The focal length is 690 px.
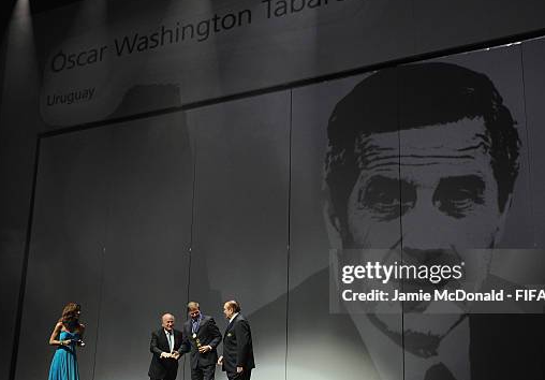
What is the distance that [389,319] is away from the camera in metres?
8.96

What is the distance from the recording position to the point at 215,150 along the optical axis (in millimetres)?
10723

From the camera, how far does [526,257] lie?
8377mm

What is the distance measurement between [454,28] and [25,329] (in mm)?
8317

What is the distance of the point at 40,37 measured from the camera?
13065 millimetres

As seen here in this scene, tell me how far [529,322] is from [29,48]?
32.9 ft

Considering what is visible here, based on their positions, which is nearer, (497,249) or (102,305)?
(497,249)

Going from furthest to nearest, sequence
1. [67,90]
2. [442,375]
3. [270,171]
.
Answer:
[67,90] → [270,171] → [442,375]

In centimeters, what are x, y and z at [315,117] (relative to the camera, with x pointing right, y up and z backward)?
(63, 105, -1007)

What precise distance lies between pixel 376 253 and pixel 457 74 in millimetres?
2606

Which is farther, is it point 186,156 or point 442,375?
point 186,156

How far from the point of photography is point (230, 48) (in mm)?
10961

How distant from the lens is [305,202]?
32.4ft

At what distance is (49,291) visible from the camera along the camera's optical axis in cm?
1157

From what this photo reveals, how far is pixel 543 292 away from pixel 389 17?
422cm

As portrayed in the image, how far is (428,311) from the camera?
8.76 m

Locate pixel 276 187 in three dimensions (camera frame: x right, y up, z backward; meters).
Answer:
(0.05, 0.04, -10.13)

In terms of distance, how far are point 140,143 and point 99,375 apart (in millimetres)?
3753

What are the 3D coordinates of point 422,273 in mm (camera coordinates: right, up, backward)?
(1922, -1068, -8907)

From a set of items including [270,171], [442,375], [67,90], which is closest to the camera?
[442,375]

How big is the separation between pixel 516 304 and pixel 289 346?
305 centimetres

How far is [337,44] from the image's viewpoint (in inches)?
396
